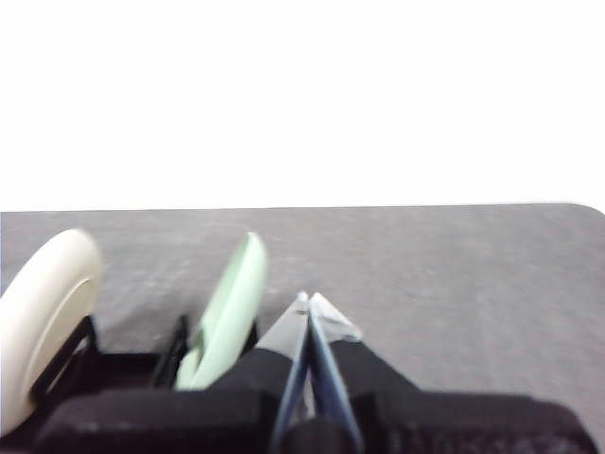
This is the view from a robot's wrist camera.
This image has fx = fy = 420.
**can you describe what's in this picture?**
a gripper's pointed fingers are in front of a black rack holding a cream dish and a pale green dish, on a grey surface against a white background.

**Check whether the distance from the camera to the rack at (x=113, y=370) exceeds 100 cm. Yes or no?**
No.

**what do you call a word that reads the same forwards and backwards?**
it's called a palindrome.

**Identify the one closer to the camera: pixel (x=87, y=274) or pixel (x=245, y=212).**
Pixel (x=87, y=274).

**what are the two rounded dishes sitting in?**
a black rack

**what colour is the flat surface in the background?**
grey

